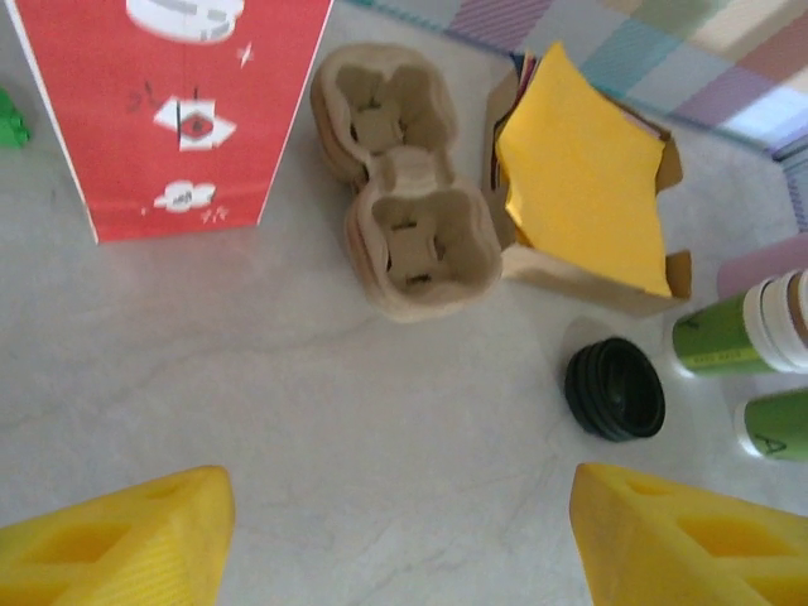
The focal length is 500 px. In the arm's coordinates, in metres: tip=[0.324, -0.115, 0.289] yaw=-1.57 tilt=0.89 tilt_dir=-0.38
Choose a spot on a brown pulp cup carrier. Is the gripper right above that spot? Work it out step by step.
Brown pulp cup carrier: pixel (419, 227)
Where the gripper would land: (226, 490)
Gap right in the picture ≈ 0.123 m
Gap up in the picture ≈ 0.199 m
Picture right, in the arm's axes = (cos(yaw), sin(yaw)) = (cos(-1.57), sin(-1.57)) = (0.001, -1.000)
Picture up, in the arm's axes = (-sin(yaw), cos(yaw)) = (1.000, 0.001)
Move = gap right × picture right + gap up × picture up = 0.123 × (0.001, -1.000) + 0.199 × (1.000, 0.001) = (0.199, -0.123) m
New position = tip + move = (0.324, -0.115) + (0.199, -0.123) = (0.523, -0.238) m
Distance to move = √(0.199² + (-0.123)²) = 0.234 m
Lined up (within 0.02 m)? 0.234 ≥ 0.02, so no
